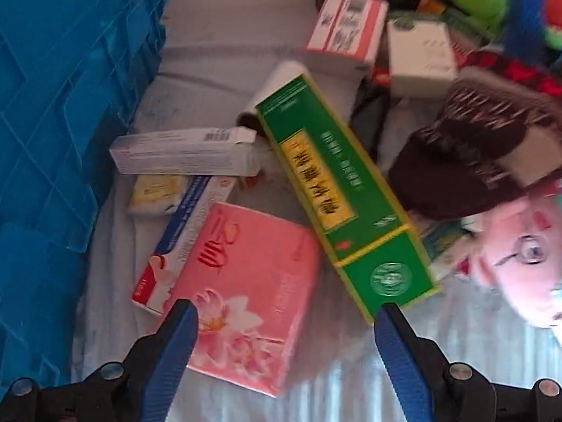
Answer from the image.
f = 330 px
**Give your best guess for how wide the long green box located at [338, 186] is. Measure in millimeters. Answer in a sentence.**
In reality, the long green box located at [338, 186] is 55 mm wide.

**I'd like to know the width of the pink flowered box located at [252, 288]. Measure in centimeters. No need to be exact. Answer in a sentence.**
Width-wise, the pink flowered box located at [252, 288] comes in at 9 cm.

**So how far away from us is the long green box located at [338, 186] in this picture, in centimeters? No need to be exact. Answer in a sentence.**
The range from the camera to the long green box located at [338, 186] is 22 cm.

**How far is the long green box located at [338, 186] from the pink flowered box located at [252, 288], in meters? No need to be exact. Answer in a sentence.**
Taking depth into account, the long green box located at [338, 186] and the pink flowered box located at [252, 288] are 0.09 m apart.

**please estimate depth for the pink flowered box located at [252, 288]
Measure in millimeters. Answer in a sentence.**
In camera coordinates, the pink flowered box located at [252, 288] has a depth of 201 mm.

